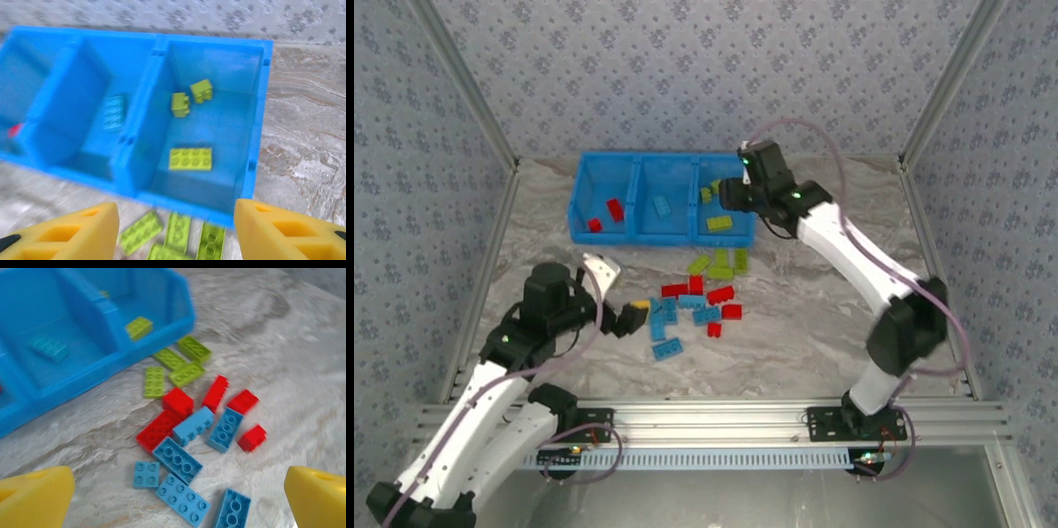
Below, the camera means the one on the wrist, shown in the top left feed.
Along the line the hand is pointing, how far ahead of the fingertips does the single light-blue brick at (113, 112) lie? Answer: 295 millimetres
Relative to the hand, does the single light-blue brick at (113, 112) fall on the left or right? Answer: left
